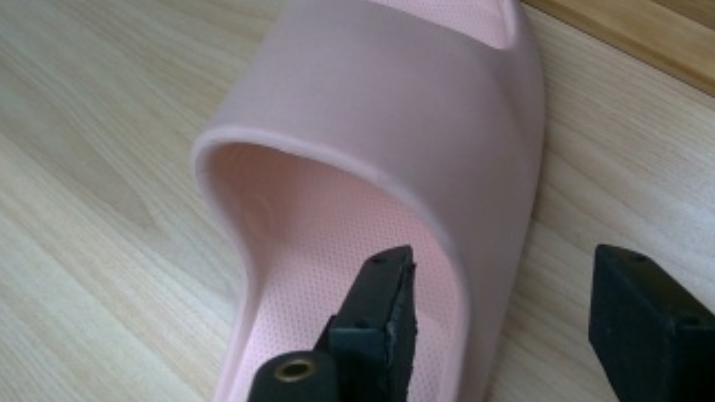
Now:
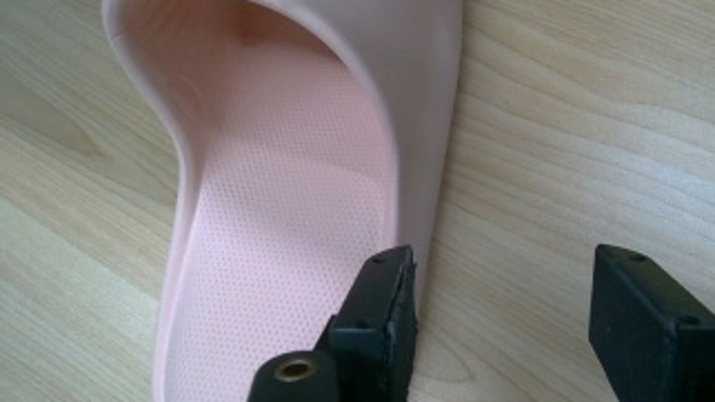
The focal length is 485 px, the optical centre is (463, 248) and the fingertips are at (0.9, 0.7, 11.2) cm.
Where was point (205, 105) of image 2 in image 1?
[273, 221]
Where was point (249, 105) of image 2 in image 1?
[316, 220]
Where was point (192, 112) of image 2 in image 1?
[259, 229]
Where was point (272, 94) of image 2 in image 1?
[340, 210]
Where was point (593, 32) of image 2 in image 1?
[672, 171]
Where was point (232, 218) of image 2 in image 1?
[287, 335]
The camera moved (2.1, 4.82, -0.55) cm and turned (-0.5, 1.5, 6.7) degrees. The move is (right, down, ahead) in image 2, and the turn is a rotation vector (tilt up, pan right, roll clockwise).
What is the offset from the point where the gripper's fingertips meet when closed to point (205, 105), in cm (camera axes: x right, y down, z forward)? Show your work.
Match in image 1: (273, 221)
Lens distortion: small
With the camera's turn undone = (273, 221) rotated by (0.5, -1.5, -6.7) degrees = (256, 240)
Parallax in y = 240 - 105 = 135 px
Pixels from centre = 240 - 248 = -8 px
Depth = (focal length * move down - pixels from centre * move ahead) / parallax = (485 * 4.82 - (-8) * (-0.55)) / 135 = (2337.7 - 4.4) / 135 = 2333.3 / 135 = 17.3 cm
Right of the camera = (x - centre x) * depth / focal length = (205 - 463) * 17.3 / 485 = -9.2 cm
Down from the camera = (y - centre y) * depth / focal length = (105 - 248) * 17.3 / 485 = -5.1 cm
From the fingertips = (right, down, depth) - fingertips = (-9.2, -5.1, 17.3) - (0.9, 0.7, 11.2) = (-10.1, -5.8, 6.1) cm
Between the fingers? no
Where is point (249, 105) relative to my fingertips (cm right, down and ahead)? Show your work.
Match in image 1: (316, 220)
Lens distortion: small
With the camera's turn undone = (316, 220) rotated by (0.5, -1.5, -6.7) degrees = (299, 234)
Parallax in y = 234 - 105 = 129 px
Pixels from centre = 234 - 248 = -14 px
Depth = (focal length * move down - pixels from centre * move ahead) / parallax = (485 * 4.82 - (-14) * (-0.55)) / 129 = (2337.7 - 7.7) / 129 = 2330 / 129 = 18.1 cm
Right of the camera = (x - centre x) * depth / focal length = (249 - 463) * 18.1 / 485 = -8.0 cm
Down from the camera = (y - centre y) * depth / focal length = (105 - 248) * 18.1 / 485 = -5.3 cm
From the fingertips = (right, down, depth) - fingertips = (-8.0, -5.3, 18.1) - (0.9, 0.7, 11.2) = (-8.9, -6.0, 6.9) cm
Between the fingers? no
